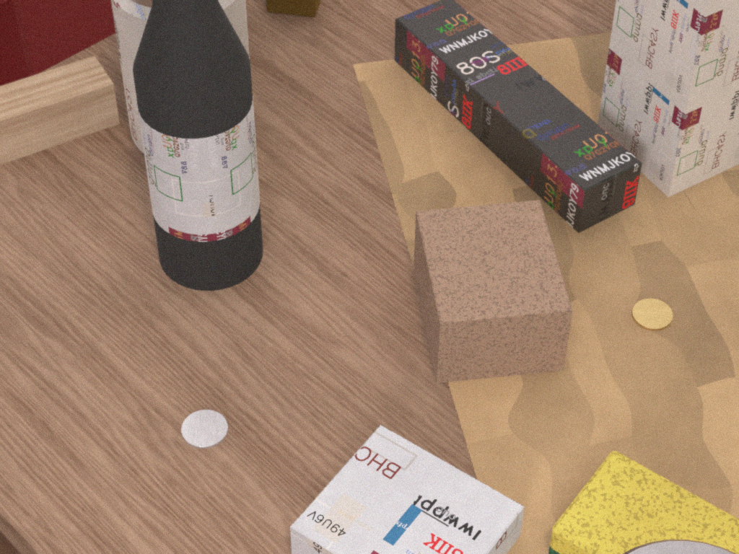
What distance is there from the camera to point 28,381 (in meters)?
0.818

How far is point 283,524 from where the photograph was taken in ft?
2.484

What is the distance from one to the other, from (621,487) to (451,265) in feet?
0.489

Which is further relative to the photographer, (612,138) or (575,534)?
(612,138)

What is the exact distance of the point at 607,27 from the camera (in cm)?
102.8

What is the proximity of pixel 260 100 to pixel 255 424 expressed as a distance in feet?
0.848

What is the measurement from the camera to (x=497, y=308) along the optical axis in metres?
0.787

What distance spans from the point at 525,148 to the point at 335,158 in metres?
0.118

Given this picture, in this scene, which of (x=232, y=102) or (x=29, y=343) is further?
(x=29, y=343)

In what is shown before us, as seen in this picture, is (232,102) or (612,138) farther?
(612,138)

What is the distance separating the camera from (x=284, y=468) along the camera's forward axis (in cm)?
78.0

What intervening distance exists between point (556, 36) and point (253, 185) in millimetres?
289

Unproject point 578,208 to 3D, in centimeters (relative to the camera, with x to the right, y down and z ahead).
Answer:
(12.0, -4.0, 88.2)

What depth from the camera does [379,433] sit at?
2.500ft

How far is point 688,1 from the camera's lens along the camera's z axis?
82.3 centimetres

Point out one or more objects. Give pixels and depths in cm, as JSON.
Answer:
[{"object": "coin", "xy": [204, 429], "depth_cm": 79.4}]

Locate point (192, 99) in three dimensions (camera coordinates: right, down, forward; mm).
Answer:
(-88, -88, 761)

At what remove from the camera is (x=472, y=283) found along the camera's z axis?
79.9cm
